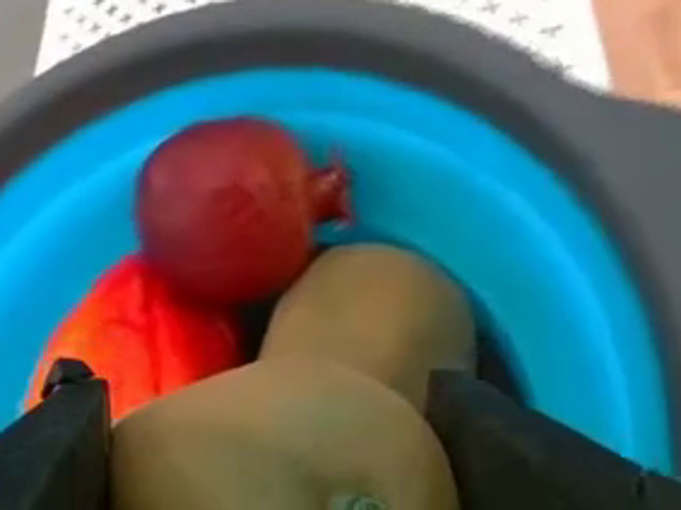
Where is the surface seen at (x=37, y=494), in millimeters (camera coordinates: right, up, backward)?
(-27, -22, -66)

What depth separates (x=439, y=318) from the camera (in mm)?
176

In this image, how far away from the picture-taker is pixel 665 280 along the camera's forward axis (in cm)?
13.1

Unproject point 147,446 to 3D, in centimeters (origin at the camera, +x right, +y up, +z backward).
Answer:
(-2.3, -2.3, -9.1)

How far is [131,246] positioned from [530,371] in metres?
0.107

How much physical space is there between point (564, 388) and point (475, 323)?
27 millimetres

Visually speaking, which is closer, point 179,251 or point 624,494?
point 624,494

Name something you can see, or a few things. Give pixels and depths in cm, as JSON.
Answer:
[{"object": "brown-green oval fruit", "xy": [282, 496], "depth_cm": 8.8}, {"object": "blue bowl", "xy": [679, 280], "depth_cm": 12.8}]

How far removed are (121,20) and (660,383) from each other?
26.6 centimetres

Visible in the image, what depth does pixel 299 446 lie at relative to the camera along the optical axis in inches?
3.56

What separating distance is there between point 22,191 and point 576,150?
141 millimetres

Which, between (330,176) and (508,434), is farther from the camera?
(330,176)

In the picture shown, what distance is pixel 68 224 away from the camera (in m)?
0.209

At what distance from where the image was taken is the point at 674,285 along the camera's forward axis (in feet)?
0.422

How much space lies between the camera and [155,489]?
0.089 meters

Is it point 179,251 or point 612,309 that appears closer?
point 612,309

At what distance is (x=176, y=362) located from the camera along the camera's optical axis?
178mm

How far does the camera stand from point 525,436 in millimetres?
88
